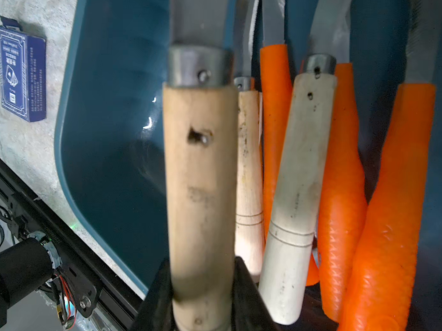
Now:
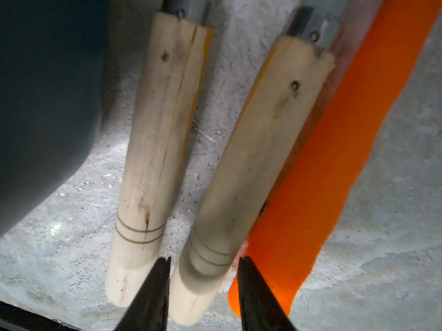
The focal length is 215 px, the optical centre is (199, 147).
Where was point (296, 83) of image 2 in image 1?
moved
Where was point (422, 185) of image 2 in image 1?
out of view
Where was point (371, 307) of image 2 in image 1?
out of view
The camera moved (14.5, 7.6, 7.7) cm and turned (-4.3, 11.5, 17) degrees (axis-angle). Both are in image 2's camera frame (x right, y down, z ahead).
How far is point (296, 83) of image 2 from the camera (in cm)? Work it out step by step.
Match in image 1: it moved, so can't triangulate
Depth ≈ 6.6 cm
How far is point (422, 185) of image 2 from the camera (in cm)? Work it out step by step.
Match in image 1: out of view, so can't triangulate
Depth ≈ 8.8 cm
